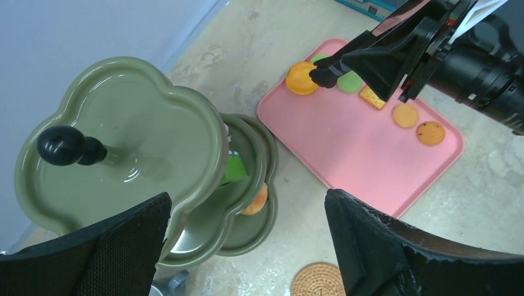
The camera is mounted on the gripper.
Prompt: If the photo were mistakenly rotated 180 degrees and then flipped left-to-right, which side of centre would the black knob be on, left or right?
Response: Left.

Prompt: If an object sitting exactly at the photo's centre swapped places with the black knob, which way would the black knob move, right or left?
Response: Right.

